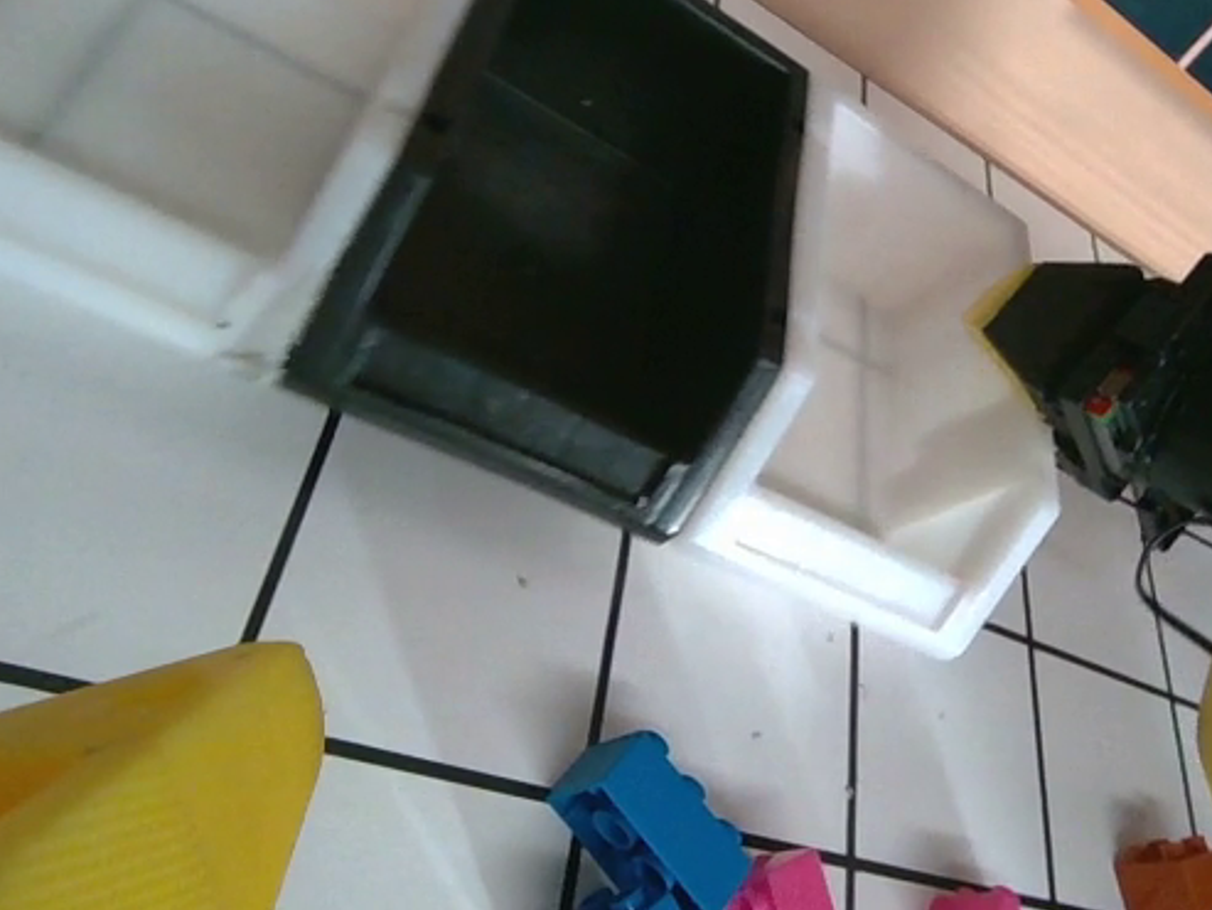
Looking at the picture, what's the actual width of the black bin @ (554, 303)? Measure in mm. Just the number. 115
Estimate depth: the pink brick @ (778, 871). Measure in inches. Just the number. 10.6
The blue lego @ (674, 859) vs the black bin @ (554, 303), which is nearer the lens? blue lego
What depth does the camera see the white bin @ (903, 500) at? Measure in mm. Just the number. 378
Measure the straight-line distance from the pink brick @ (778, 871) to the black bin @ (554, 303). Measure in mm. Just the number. 188
